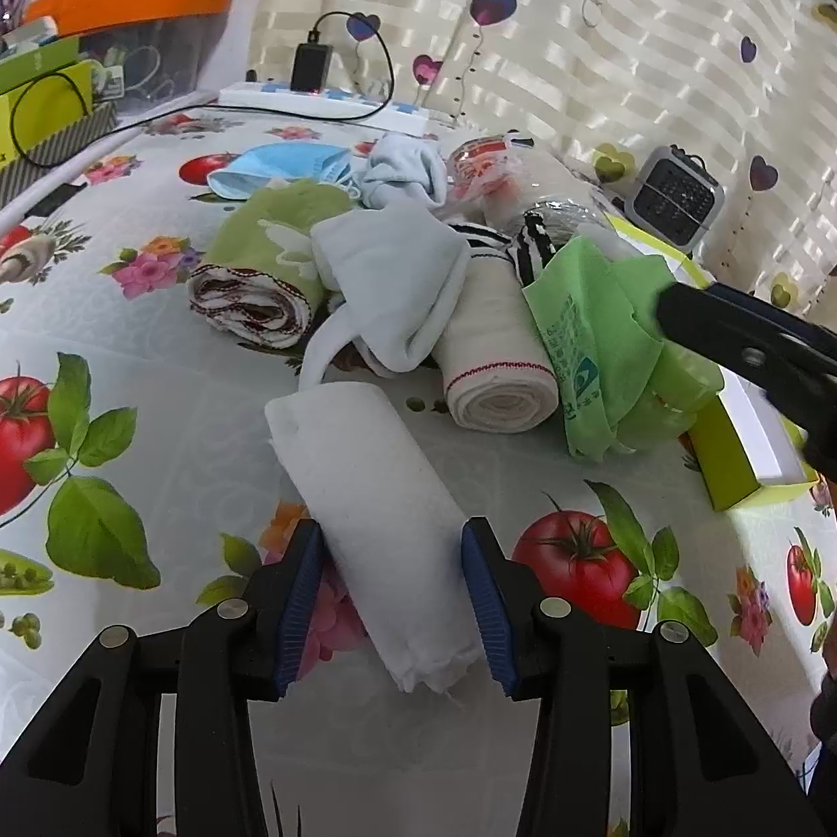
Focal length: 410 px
1. Do you know how wide the white cloth at <388, 517> is? Tell me briefly.
41 millimeters or so.
2. Which is nearer to us in this shot, the blue mask at <292, 160> or the white cloth at <388, 517>? Tell me briefly.
Should be the white cloth.
